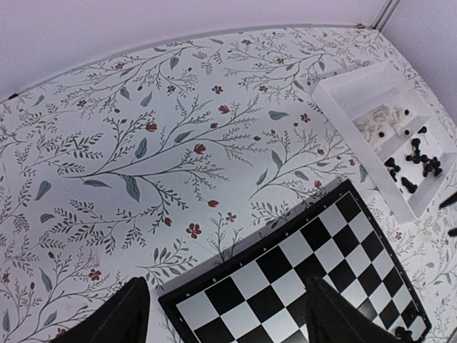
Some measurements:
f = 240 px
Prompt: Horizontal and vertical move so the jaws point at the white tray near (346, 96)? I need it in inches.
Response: Right 8.5 inches, up 1.4 inches.

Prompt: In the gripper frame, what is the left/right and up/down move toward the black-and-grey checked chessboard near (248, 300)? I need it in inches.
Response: Right 0.9 inches, down 5.3 inches.

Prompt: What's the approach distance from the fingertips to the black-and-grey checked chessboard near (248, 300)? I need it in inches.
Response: 3.3 inches.

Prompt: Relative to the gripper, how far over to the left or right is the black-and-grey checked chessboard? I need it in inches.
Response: Right 0.9 inches.

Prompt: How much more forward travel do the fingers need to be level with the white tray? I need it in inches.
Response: 13.8 inches.

